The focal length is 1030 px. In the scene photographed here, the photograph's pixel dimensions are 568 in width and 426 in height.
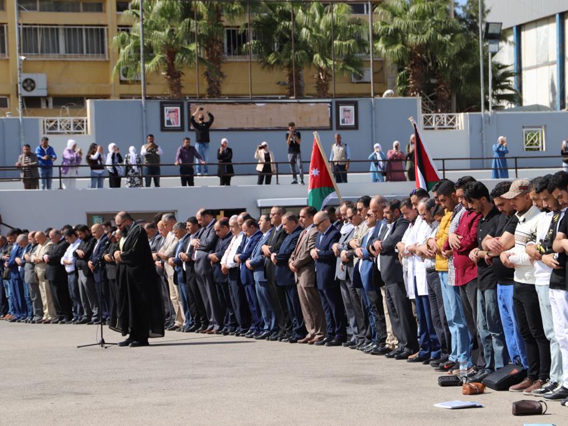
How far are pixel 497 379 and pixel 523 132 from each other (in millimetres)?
35187

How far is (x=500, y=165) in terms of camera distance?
3631 cm

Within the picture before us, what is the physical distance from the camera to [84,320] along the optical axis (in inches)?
810

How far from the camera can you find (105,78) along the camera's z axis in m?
52.6

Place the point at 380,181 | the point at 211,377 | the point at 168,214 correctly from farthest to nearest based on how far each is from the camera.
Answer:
1. the point at 380,181
2. the point at 168,214
3. the point at 211,377

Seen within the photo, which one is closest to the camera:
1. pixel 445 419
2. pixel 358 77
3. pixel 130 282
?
pixel 445 419

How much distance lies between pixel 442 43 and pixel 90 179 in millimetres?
22829

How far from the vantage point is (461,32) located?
164 ft

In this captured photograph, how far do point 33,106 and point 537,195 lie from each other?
4542cm

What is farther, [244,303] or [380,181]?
[380,181]

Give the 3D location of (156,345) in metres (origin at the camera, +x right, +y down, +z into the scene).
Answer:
(-1.93, 2.01, 15.63)

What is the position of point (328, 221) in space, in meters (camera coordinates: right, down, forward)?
(0.64, 0.13, 14.98)

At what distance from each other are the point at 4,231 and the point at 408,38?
85.6 ft

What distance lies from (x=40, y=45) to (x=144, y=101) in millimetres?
16280

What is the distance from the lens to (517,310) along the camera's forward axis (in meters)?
10.1

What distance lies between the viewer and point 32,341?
16.9 meters

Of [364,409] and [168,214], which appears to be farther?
[168,214]

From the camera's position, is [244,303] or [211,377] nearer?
[211,377]

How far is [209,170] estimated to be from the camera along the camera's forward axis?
36.7 meters

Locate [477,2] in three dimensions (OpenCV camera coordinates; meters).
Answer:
(11.15, -12.16, 59.44)

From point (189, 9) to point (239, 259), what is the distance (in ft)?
108

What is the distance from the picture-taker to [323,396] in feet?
33.1

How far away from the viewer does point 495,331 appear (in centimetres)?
1051
